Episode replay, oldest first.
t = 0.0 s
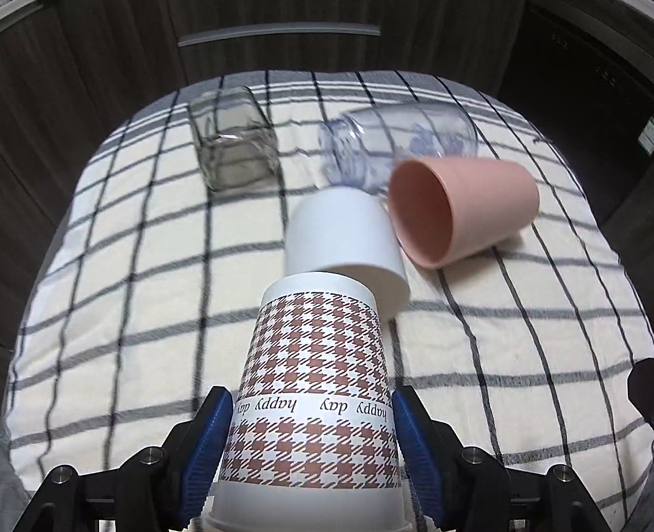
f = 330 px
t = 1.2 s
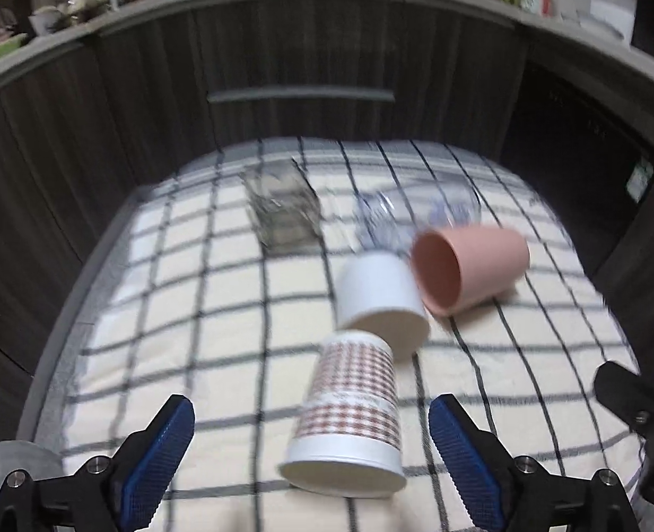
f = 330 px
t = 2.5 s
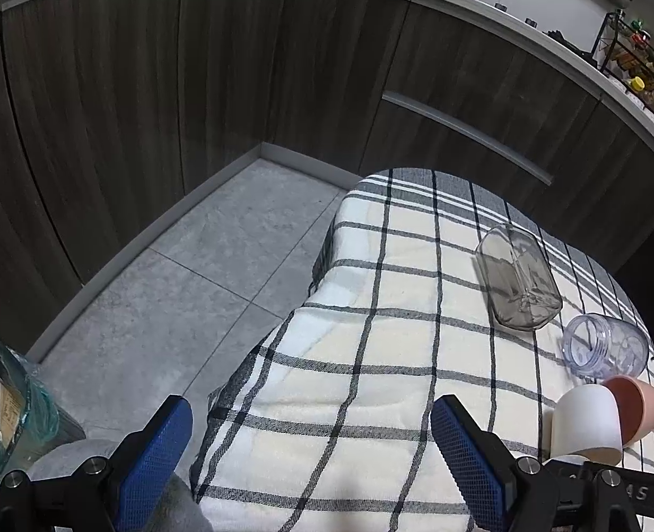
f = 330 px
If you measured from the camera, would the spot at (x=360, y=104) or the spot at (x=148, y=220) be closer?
the spot at (x=148, y=220)
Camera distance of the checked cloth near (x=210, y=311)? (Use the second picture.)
27.2 cm
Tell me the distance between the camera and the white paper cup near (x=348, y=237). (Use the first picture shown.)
15.4 cm
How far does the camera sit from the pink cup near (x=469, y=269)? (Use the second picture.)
23.5 cm
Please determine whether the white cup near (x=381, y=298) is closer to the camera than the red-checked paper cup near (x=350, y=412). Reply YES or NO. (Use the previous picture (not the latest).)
NO
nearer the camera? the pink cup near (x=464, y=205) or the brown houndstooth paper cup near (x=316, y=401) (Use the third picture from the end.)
the brown houndstooth paper cup
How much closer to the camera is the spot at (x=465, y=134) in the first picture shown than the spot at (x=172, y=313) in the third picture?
50.2 cm
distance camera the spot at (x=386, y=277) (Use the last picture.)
28.1 cm
